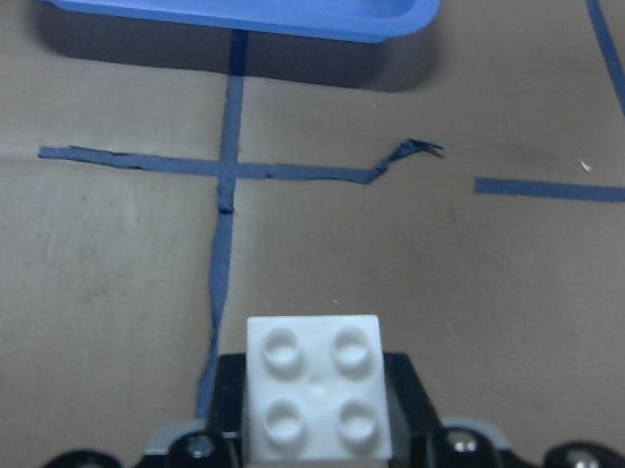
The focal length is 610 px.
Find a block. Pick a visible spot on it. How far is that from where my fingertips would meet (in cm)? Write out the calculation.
Where the fingertips would meet: at (314, 397), depth ≈ 16.0 cm
Block: at (315, 373), depth ≈ 14.1 cm
Forward = object depth - fingertip depth = 14.1 - 16.0 = -1.9 cm
Right of the fingertips ≈ -0.1 cm
Down from the fingertips ≈ -1.3 cm
Total distance = sqrt(forward^2 + right^2 + down^2) = sqrt((-1.9)^2 + (-0.1)^2 + (-1.3)^2) = 2.3 cm
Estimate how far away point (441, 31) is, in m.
0.402
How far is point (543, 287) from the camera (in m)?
0.306
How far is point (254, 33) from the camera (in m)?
0.391
